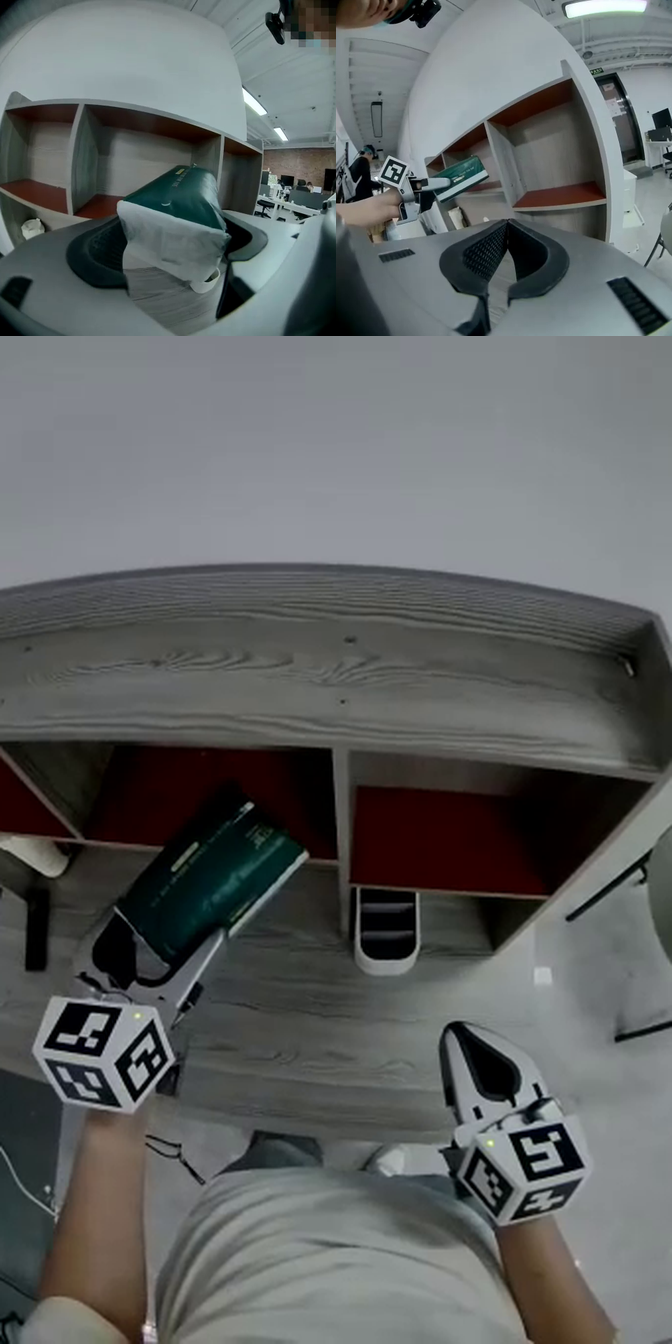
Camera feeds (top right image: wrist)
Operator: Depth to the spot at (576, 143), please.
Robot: 282mm.
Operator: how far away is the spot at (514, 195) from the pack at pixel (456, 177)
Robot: 184mm.
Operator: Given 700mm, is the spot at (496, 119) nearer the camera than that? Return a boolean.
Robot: True
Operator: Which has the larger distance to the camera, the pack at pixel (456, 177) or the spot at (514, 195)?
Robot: The spot at (514, 195).
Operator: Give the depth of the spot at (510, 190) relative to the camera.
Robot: 321mm.
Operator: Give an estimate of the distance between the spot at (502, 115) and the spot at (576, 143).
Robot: 243mm.
